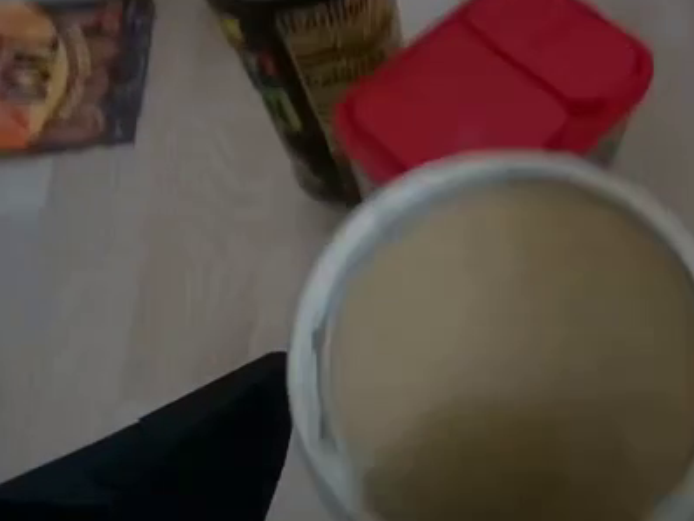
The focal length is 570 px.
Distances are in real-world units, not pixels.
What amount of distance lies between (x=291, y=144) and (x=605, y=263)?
12.6cm

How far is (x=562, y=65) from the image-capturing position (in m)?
0.121

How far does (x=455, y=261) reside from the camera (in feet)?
0.272

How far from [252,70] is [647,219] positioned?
0.112 m

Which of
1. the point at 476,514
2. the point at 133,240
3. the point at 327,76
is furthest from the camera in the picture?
the point at 133,240

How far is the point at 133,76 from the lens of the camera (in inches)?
10.10

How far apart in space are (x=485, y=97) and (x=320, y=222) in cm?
10.2

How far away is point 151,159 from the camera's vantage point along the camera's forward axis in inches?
9.43

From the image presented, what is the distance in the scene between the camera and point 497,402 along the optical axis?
0.256 feet

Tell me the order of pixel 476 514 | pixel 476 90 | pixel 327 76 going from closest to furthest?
pixel 476 514 → pixel 476 90 → pixel 327 76

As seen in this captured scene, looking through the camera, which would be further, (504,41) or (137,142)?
(137,142)

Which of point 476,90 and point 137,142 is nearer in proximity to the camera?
point 476,90

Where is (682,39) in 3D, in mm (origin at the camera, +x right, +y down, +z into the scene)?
(135, -90, 214)

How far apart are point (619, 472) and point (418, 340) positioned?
0.107 ft

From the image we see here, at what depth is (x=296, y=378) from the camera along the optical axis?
79 mm

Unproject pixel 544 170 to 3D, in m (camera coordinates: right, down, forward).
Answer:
(0.029, -0.013, 0.081)

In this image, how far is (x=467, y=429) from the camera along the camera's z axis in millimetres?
78

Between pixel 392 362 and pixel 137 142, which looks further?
pixel 137 142

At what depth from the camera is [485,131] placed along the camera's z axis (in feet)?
0.386

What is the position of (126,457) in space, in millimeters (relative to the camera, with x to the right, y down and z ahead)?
(-25, 23, 69)

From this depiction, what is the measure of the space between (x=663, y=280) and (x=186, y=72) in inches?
8.92

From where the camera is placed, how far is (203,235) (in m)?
0.221

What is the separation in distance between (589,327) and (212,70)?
21.6cm
